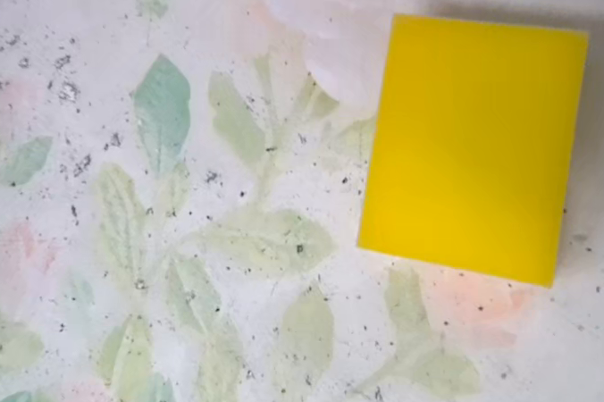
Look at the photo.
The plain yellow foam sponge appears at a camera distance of 21.9 cm.
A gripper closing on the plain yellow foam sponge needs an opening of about 6.9 cm.
